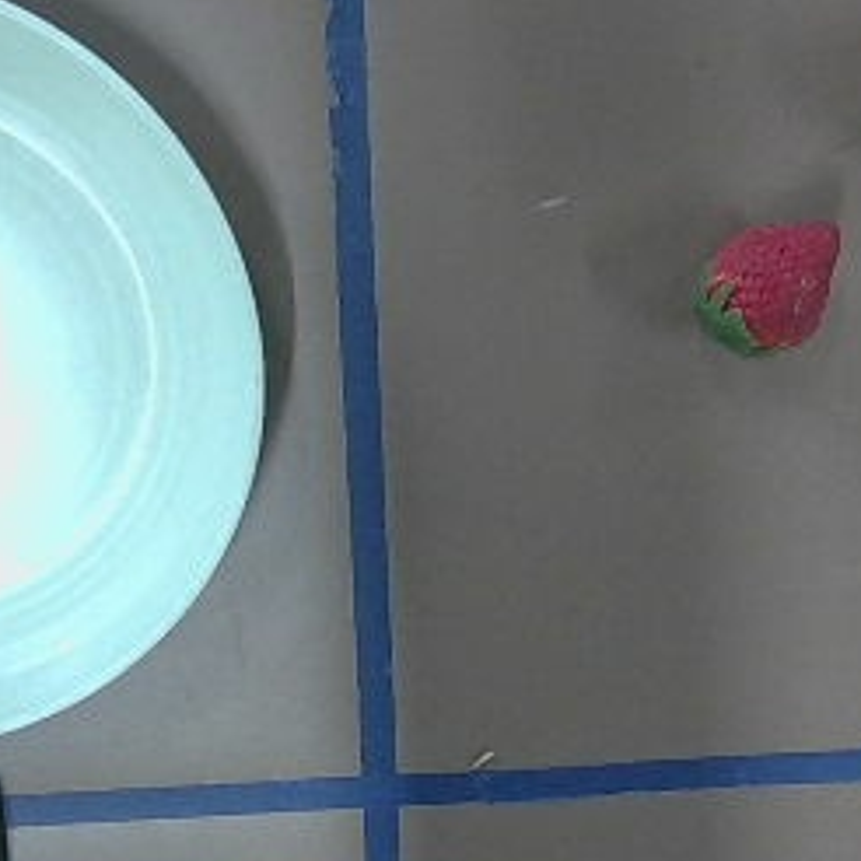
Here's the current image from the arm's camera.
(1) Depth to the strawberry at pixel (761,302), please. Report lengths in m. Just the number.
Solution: 0.404
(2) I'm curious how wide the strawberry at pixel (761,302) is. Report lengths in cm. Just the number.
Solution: 3.1
